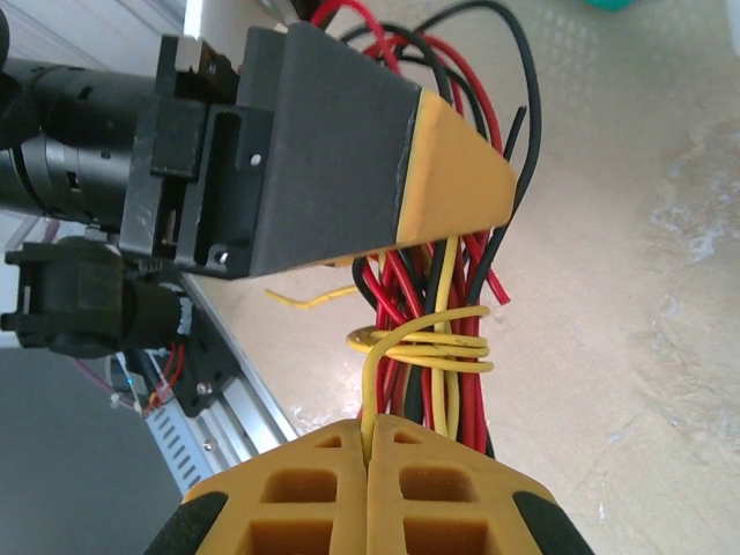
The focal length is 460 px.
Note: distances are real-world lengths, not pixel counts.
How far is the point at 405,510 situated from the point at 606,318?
279 mm

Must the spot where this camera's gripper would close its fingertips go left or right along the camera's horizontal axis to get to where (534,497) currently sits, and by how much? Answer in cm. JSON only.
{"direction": "right", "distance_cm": 2.2}

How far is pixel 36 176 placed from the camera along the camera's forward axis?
0.15m

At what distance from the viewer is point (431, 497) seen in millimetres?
74

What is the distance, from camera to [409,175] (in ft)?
0.34

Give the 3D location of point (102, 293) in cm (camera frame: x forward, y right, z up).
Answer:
(34.5, -20.2, -1.4)

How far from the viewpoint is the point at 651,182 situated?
0.985ft

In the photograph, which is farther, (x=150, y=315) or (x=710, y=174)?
(x=150, y=315)

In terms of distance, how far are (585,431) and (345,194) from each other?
262 mm

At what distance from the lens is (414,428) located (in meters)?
0.09

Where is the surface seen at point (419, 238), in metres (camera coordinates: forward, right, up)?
(0.104, 0.012, 0.008)

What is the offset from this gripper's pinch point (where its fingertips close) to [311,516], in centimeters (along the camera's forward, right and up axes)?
(-3.4, -0.8, 0.2)

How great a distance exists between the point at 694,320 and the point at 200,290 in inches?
16.08

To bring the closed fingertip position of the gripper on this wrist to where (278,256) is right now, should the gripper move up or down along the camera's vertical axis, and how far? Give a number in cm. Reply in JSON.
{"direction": "up", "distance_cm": 3.8}

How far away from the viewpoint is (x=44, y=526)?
0.48 m

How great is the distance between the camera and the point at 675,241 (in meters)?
0.29

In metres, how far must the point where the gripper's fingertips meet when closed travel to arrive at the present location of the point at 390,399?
0.03

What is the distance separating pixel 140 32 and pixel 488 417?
59.0 cm

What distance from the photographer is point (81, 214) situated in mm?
152

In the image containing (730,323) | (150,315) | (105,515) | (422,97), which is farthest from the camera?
(105,515)

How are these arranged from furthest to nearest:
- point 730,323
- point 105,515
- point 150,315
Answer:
point 105,515 → point 150,315 → point 730,323

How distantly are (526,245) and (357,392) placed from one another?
0.558 ft

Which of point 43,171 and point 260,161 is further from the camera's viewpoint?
point 43,171

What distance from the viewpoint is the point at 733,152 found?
28.4cm

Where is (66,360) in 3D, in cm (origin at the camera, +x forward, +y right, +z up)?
(52.9, -35.3, -10.0)

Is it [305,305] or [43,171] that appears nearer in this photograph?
[43,171]

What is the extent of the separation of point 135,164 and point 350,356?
0.28 meters
